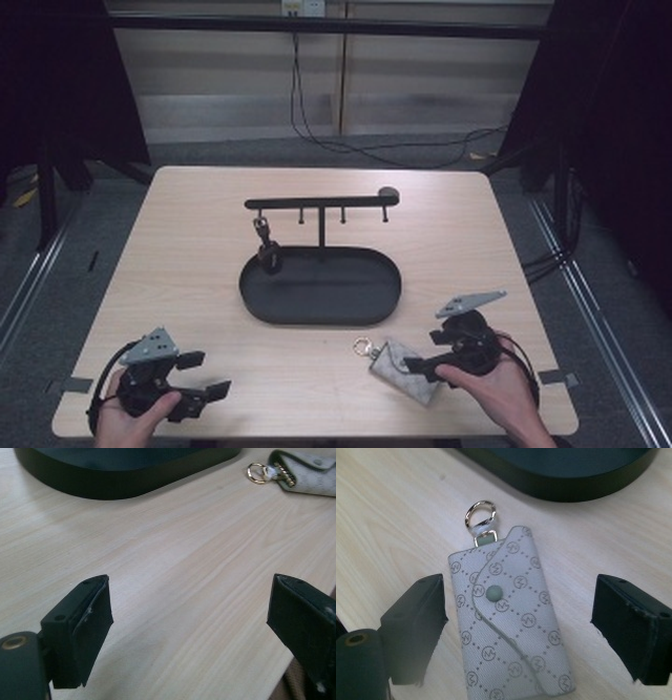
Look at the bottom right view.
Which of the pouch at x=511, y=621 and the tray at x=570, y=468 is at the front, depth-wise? the pouch
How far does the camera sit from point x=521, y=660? 13.3 cm
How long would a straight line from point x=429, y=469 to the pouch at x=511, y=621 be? 17.2 cm
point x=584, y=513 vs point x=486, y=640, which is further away point x=584, y=513
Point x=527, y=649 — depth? 12.9 cm
